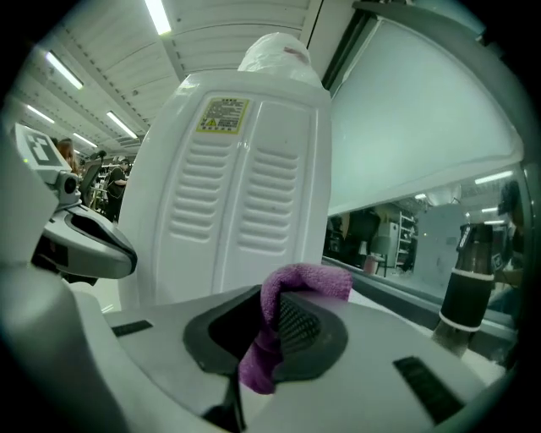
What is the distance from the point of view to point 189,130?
127mm

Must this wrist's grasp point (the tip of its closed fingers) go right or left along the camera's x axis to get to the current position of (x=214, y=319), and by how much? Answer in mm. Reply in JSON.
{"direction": "left", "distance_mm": 21}

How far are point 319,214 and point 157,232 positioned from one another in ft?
0.613

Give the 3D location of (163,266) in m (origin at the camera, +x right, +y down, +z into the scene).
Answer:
(-0.121, 0.052, 0.116)

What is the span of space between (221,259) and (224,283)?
27 millimetres

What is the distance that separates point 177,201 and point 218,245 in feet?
0.221

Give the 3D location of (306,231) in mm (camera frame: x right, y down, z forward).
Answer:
(40, 11, 138)

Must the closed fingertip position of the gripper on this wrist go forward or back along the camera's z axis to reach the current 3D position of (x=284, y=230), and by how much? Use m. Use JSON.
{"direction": "forward", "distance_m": 0.029}

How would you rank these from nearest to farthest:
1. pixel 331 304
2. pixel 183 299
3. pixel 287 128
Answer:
1. pixel 331 304
2. pixel 183 299
3. pixel 287 128

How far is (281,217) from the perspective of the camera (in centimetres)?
13.6

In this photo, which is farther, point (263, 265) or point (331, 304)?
point (263, 265)

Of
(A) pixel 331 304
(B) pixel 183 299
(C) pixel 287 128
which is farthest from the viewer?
(C) pixel 287 128

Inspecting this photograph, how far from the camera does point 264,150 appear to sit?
136mm

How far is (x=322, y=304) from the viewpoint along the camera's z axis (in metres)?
0.067

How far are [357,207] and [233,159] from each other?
0.688 metres

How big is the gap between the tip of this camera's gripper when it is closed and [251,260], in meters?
0.029

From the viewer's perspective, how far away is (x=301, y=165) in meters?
0.142

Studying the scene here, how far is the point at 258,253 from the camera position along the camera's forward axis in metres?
0.131

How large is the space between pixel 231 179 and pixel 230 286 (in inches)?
4.50

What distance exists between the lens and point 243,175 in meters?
0.133

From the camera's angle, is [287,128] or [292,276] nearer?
[292,276]

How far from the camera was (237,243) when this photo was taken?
0.129 metres

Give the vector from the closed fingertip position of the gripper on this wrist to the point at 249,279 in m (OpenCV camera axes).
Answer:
(-0.015, 0.009, 0.021)

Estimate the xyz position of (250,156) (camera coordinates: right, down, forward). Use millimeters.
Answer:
(-22, -73, 135)

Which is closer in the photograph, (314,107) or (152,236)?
(152,236)

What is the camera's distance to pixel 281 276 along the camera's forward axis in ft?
0.283

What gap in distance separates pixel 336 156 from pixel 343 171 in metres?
0.205
